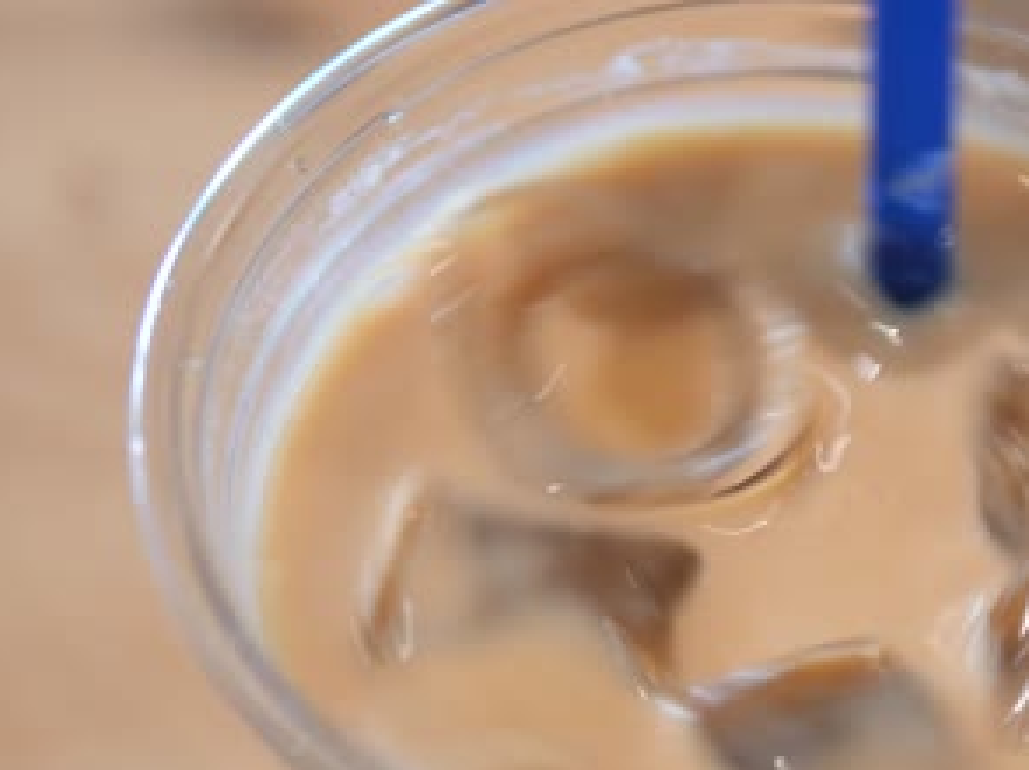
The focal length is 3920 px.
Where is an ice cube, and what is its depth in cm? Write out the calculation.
Position in the image: (610, 351)
Endpoints: (435, 257), (785, 446)
Size in the image = √((785 − 435)² + (446 − 257)²) = 398 px
Actual size ≈ 2.7 cm
Distance = focal length × actual size / size in the image = 3920 × 2.7 / 398 = 26.6 cm
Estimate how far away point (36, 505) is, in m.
0.296
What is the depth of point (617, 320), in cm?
26.8
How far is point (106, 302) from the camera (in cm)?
30.8
